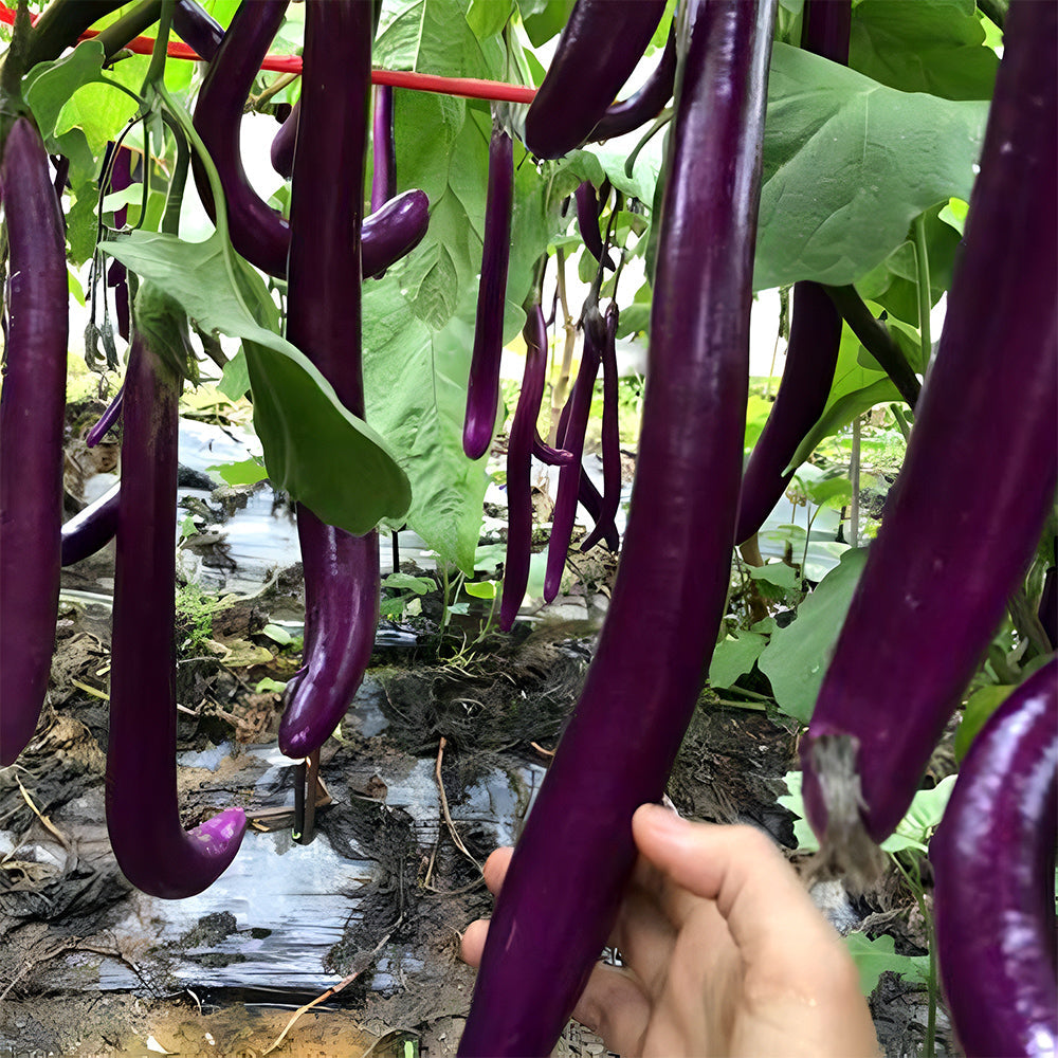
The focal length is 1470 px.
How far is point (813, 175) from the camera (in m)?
0.715
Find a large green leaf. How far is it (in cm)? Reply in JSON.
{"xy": [278, 386], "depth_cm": 68.9}
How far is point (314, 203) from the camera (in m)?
0.694
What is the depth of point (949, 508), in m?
0.485
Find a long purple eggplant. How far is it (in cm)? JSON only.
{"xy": [152, 658], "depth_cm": 75.7}
